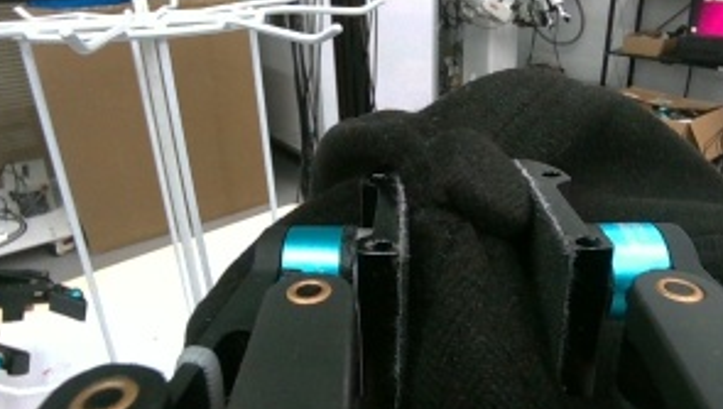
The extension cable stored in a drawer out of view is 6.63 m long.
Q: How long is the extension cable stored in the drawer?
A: The extension cable is 6.63 m long.
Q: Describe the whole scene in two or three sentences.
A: A black gripper with shiny blue parts has its two fingers around a bunched-up piece of dark fabric. A white wire stand rises on the left above a white surface, with part of another dark mechanical device at the far left edge. The background is a cluttered room with shelves, boxes and a large brown panel.
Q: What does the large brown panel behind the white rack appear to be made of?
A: Cardboard or brown board
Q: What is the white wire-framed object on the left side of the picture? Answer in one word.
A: Rack
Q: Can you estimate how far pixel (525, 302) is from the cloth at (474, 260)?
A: About 0.01 m.
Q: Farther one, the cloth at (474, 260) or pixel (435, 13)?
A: Pixel (435, 13).
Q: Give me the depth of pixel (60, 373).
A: About 0.63 m.
